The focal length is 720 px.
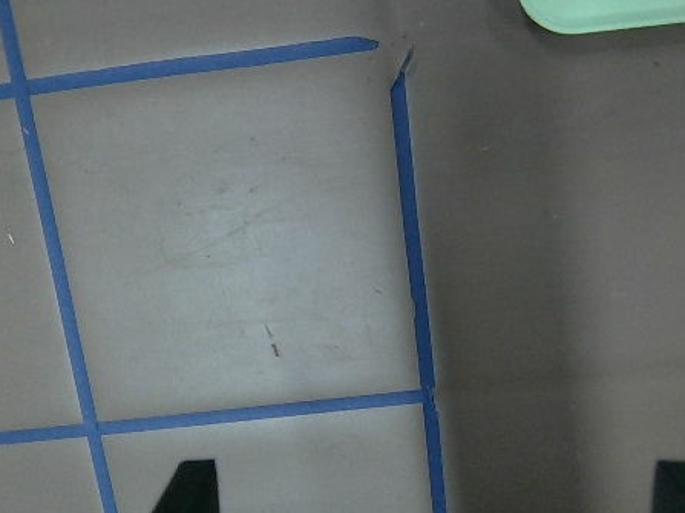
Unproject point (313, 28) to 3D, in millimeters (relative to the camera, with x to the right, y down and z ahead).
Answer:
(-18, -141, 441)

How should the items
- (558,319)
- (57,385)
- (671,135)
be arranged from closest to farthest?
1. (671,135)
2. (558,319)
3. (57,385)

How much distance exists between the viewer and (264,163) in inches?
18.21

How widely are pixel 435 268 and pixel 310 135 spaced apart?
120 millimetres

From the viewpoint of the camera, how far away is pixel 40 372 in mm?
508

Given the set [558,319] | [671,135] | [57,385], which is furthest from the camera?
[57,385]

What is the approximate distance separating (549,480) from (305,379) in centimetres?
18.8

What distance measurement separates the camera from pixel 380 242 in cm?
47.1

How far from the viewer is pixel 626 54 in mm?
434

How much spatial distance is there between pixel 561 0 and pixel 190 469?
39.4 centimetres

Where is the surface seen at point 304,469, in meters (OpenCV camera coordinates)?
(-0.027, 0.152, 0.514)

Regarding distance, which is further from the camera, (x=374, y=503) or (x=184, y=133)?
(x=374, y=503)

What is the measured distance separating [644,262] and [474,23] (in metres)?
0.191

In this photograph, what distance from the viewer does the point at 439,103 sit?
1.468ft

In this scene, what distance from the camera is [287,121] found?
0.455 metres

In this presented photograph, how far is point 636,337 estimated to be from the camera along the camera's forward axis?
477mm

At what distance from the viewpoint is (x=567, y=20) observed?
43.1 centimetres

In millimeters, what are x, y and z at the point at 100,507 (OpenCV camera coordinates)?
(-176, 183, 532)

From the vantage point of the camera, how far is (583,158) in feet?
1.479

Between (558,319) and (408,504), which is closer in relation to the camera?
(558,319)

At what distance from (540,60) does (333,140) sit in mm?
138

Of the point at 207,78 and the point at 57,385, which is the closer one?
the point at 207,78

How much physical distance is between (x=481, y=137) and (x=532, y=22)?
0.247ft
